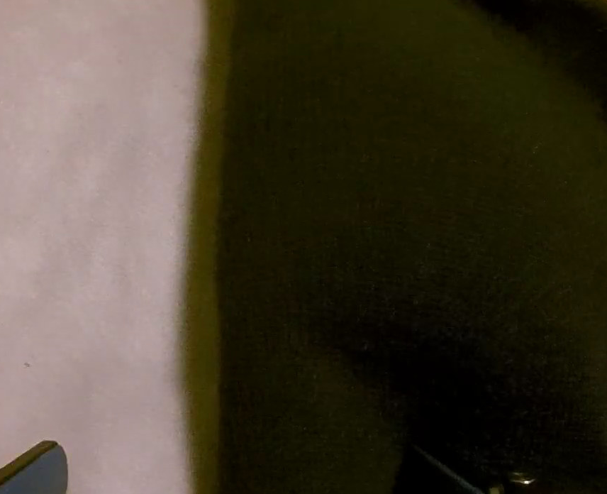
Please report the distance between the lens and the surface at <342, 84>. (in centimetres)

16.0 cm

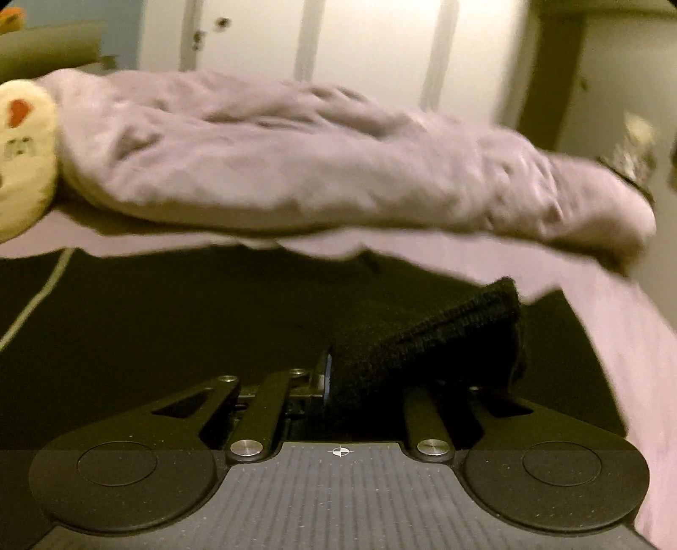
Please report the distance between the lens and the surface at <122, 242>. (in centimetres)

34.5 cm

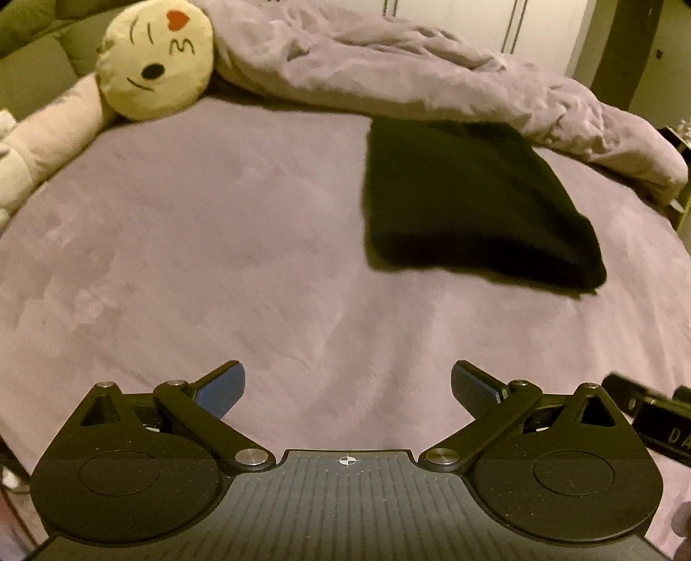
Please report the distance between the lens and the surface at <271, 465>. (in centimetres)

6.1 cm

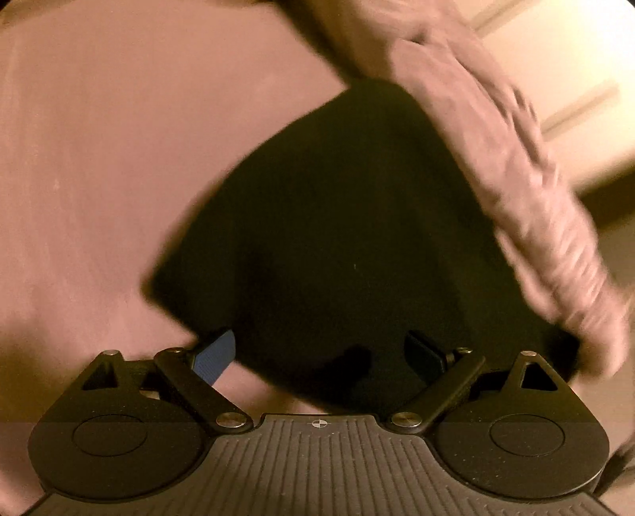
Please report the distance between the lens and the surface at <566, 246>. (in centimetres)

44.0 cm

